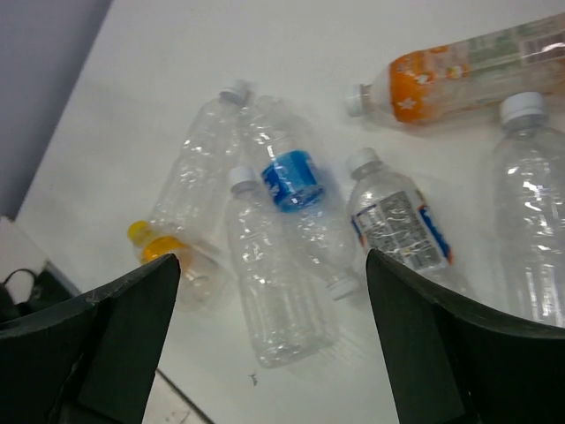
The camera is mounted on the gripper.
Question: What's the distance from my viewpoint to the surface at (505,56)?
Answer: Roughly 266 millimetres.

Question: what depth is the surface at (31,360) at
Answer: Roughly 64 millimetres.

Question: Guess how far the surface at (109,371) is from the lens.
Answer: Roughly 91 millimetres.

Question: Which object, the surface at (256,301) or the surface at (25,37), has more distance to the camera?
Answer: The surface at (25,37).

Question: Checking: how far is the surface at (461,215) from my camera right now?
Answer: Roughly 316 millimetres.

